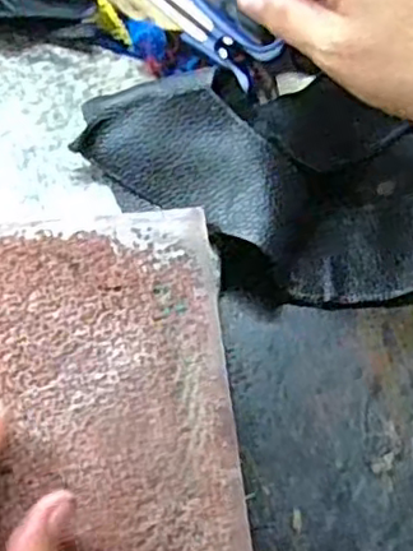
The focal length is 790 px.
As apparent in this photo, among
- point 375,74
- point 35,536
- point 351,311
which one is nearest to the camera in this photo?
point 35,536

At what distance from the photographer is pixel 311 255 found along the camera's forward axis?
1.301ft

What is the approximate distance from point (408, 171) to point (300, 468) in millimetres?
167

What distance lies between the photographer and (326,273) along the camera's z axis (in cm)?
39.4

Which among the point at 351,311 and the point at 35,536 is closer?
the point at 35,536

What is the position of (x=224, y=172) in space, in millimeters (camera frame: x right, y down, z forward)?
(9, -49, 376)

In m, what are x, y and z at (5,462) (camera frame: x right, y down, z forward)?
(-0.080, 0.074, 0.313)

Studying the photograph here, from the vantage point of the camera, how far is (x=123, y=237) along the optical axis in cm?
35.4

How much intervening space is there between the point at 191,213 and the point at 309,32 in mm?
95

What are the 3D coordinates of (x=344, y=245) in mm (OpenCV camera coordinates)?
(70, -15, 400)

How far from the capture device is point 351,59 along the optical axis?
312 mm

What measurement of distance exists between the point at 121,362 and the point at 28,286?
5.4 centimetres

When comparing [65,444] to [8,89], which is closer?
[65,444]

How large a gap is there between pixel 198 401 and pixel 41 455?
2.62 inches

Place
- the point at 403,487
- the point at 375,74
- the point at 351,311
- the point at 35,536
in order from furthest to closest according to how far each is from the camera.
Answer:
the point at 351,311 → the point at 403,487 → the point at 375,74 → the point at 35,536

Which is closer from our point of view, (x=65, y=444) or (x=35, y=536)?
(x=35, y=536)

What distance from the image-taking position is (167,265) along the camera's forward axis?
0.350 m

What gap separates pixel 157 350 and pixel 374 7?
16.3cm

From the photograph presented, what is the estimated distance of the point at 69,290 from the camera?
344mm

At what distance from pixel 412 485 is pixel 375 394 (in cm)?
4.2

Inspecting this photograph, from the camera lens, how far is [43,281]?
345mm

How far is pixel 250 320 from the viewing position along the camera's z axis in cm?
38.9

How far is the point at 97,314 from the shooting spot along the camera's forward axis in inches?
13.40
